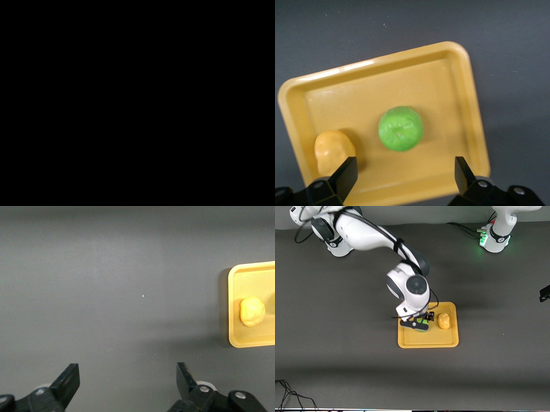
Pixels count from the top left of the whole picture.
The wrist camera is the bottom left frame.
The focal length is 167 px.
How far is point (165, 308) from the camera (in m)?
0.547
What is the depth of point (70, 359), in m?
0.577
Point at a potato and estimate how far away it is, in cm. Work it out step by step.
Location: (252, 311)
Edges: (252, 296), (252, 326)
Apparent span = 326 - 296 = 30 px
Actual span ≈ 9.4 cm
Distance from the camera = focal length * actual span / apparent span = 167 * 9.4 / 30 = 52.3 cm
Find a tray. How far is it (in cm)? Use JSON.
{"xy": [234, 291], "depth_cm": 53.3}
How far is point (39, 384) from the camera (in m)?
0.593
